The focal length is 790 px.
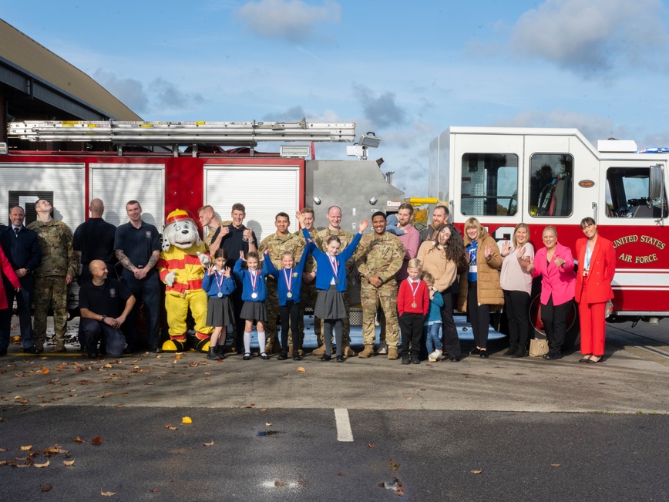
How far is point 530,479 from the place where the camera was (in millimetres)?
5253

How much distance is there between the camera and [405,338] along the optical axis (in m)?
9.82

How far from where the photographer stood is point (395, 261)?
10010 millimetres

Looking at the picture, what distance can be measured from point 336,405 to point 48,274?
5017 millimetres

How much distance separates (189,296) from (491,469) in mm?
5910

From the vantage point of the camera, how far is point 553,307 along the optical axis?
33.7 feet

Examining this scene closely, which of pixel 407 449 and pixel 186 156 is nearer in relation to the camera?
pixel 407 449

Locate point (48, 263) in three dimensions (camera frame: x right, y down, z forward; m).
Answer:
(-3.81, 0.16, 10.48)

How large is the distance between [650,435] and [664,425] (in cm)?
44

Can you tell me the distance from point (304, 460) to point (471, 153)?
248 inches

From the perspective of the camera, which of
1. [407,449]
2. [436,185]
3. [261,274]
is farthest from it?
[436,185]

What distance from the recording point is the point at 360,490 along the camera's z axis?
5.01 metres

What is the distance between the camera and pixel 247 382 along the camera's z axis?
845cm

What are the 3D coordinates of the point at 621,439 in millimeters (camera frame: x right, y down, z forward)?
(2301, 1507, 6296)

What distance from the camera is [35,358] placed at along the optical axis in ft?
32.9

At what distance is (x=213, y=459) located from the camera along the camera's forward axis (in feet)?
18.5

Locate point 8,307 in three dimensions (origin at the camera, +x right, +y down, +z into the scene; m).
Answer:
(-4.18, 0.72, 10.05)

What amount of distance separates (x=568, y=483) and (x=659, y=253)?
6.53 metres

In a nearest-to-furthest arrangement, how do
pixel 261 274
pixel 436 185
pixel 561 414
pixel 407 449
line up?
1. pixel 407 449
2. pixel 561 414
3. pixel 261 274
4. pixel 436 185

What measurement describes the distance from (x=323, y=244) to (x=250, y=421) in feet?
13.1

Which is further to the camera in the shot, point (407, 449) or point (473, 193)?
point (473, 193)

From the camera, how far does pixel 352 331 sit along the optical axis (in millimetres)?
13969

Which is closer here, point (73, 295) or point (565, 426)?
point (565, 426)
